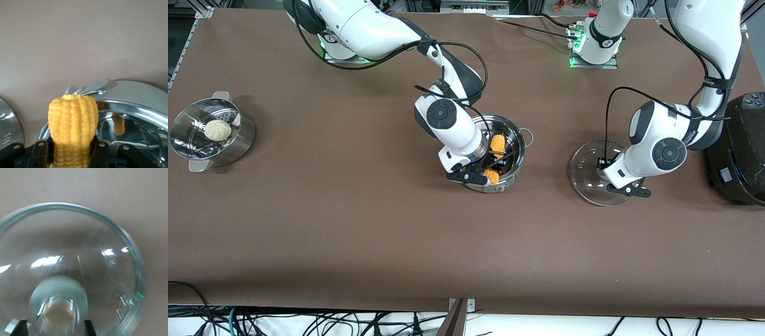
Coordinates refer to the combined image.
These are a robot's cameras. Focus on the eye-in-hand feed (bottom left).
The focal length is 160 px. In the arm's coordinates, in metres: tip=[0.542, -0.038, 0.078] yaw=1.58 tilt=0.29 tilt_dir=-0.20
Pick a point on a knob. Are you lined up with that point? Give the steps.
Knob: at (60, 311)
Where the gripper would land: (55, 328)
Gap right in the image ≈ 0.005 m
Gap up in the image ≈ 0.015 m
Image right, in the arm's axes = (cos(yaw), sin(yaw)) = (cos(1.58), sin(1.58)) = (-0.009, 1.000)
Image up, in the arm's axes = (-sin(yaw), cos(yaw)) = (-1.000, -0.009)
Move = gap right · image right + gap up · image up = 0.005 · (-0.009, 1.000) + 0.015 · (-1.000, -0.009) = (-0.015, 0.005) m
Target = tip + move = (0.542, -0.038) + (-0.015, 0.005) = (0.527, -0.033) m
Length of the move = √((-0.015)² + 0.005²) = 0.016 m
Lined up (within 0.02 m)? 0.016 < 0.02, so yes
